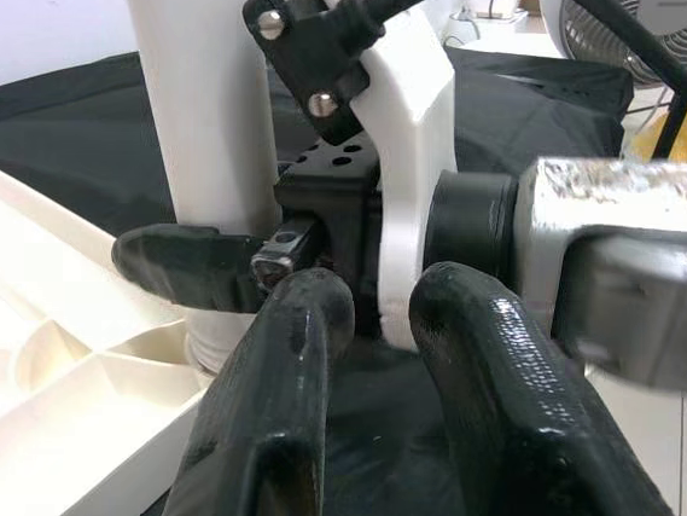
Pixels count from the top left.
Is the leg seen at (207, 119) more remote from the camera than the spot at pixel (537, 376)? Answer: Yes
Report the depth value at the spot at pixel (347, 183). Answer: 12.7 cm
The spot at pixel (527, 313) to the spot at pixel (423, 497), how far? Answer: 10.9 cm
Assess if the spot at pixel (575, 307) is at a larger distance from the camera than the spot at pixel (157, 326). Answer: No
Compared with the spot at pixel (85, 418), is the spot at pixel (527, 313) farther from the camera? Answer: No
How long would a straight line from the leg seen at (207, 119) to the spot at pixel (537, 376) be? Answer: 11.0 cm
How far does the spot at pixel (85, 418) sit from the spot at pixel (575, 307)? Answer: 16.8 cm
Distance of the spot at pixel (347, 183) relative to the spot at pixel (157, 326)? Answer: 11.7 cm
